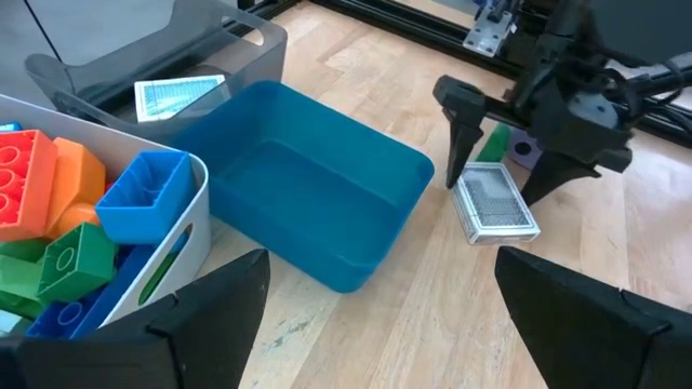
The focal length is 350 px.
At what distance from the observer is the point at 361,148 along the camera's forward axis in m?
0.32

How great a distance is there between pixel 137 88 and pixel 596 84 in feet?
1.40

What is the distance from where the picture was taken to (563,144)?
0.911 ft

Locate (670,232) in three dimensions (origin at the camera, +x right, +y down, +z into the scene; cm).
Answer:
(35.3, 3.8, 38.0)

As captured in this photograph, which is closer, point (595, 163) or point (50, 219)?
point (50, 219)

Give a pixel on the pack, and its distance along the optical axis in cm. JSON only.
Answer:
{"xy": [496, 205], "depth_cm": 34.3}

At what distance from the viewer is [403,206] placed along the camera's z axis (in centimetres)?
33.2

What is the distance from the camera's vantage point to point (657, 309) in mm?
65

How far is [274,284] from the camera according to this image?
27.8 cm

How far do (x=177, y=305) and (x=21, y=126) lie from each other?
285 millimetres

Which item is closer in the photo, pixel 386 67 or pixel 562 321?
pixel 562 321

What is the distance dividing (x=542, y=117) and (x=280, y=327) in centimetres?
26.5

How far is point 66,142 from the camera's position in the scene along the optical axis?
233mm

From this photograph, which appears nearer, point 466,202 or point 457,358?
point 457,358

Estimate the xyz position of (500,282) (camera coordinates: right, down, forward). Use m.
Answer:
(0.046, 0.026, 0.106)

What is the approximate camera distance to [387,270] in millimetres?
301

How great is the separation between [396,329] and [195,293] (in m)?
0.22

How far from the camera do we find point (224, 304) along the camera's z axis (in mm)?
76
